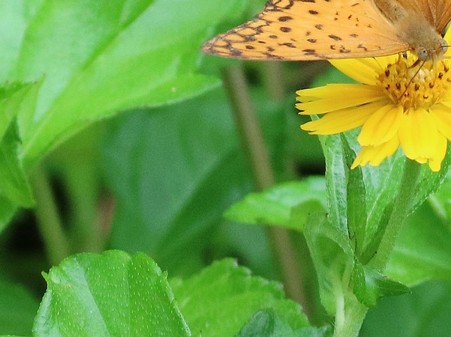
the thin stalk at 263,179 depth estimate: 24.4 cm
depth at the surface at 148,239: 24.8 cm
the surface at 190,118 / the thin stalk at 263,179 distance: 2.8 cm
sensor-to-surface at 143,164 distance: 25.8 cm
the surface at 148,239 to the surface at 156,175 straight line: 1.2 cm
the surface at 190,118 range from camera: 26.7 cm
